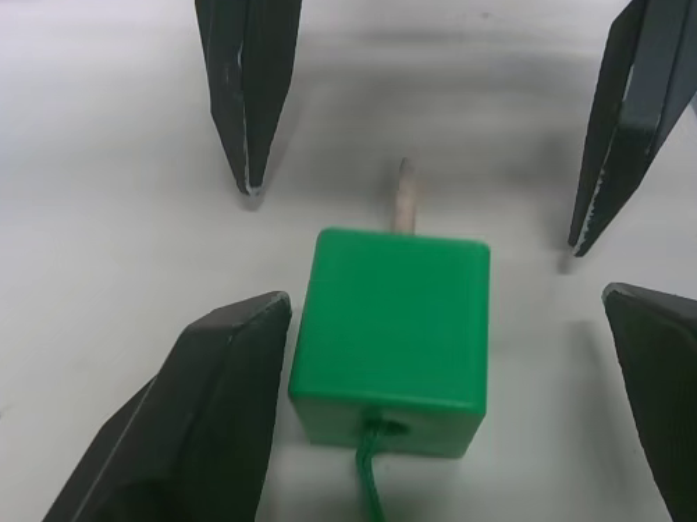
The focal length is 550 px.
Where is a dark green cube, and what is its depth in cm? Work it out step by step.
Location: (393, 336)
Edge pixels: (289, 399), (482, 420)
Span in pixels = √((482 − 289)² + (420 − 399)²) = 194 px
Actual span ≈ 2.8 cm
Depth = focal length × actual span ÷ span in pixels = 550 × 2.8 ÷ 194 = 7.9 cm
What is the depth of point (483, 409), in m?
0.08
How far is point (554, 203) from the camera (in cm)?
13.0
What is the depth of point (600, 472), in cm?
9.6
